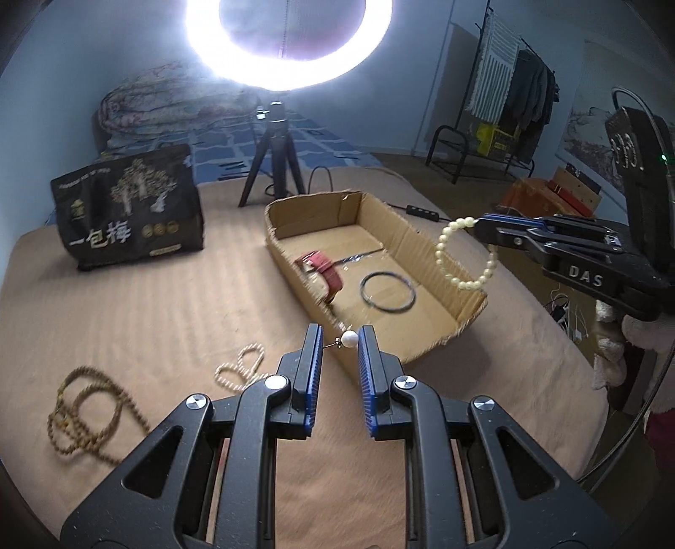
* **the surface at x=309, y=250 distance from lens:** 35.4 cm.
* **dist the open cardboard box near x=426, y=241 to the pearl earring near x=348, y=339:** 24.1 cm.
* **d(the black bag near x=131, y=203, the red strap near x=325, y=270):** 26.8 cm.
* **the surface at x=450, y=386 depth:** 23.8 cm.
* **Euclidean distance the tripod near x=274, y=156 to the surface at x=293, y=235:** 11.7 cm.
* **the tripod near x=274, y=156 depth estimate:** 33.0 cm.
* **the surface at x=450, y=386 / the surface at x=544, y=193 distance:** 162.8 cm.
